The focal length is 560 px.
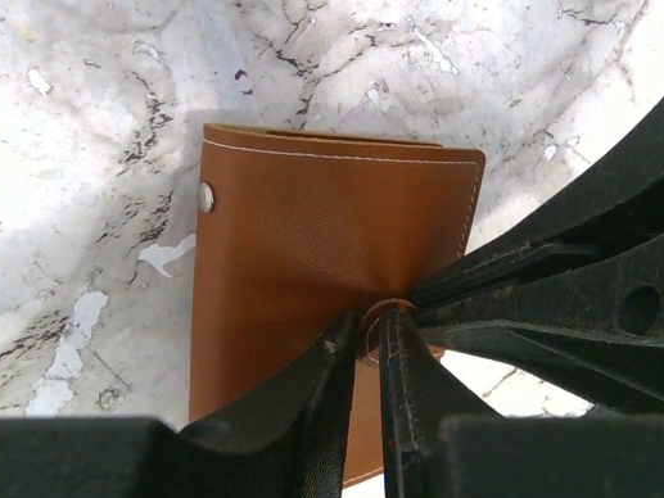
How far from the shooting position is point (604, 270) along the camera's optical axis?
91 mm

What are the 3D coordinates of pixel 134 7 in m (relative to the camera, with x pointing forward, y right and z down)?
(0.115, -0.039, -0.048)

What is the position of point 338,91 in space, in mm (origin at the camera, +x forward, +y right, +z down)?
(143, 2, -40)

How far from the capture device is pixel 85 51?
0.375 ft

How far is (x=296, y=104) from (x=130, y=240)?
50 millimetres

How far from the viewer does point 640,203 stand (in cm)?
9.0

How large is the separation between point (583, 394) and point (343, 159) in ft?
0.276

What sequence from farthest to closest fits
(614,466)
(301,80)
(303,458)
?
1. (301,80)
2. (303,458)
3. (614,466)

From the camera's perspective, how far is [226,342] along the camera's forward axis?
0.136 m

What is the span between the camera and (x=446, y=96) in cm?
15.9

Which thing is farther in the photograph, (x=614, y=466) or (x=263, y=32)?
(x=263, y=32)

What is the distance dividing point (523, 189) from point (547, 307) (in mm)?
96

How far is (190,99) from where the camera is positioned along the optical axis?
4.98 inches

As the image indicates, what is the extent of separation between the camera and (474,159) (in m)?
0.153

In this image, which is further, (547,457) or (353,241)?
(353,241)

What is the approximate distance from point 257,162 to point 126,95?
3.0 cm

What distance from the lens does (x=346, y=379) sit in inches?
5.07

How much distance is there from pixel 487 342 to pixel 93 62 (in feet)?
0.346

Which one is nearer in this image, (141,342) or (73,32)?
(73,32)

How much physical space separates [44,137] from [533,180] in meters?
0.148

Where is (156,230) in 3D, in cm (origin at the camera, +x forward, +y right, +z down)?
(13.3, -4.0, -0.4)

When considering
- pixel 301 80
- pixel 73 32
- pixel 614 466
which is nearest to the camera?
pixel 614 466

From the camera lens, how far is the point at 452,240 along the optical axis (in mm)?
159
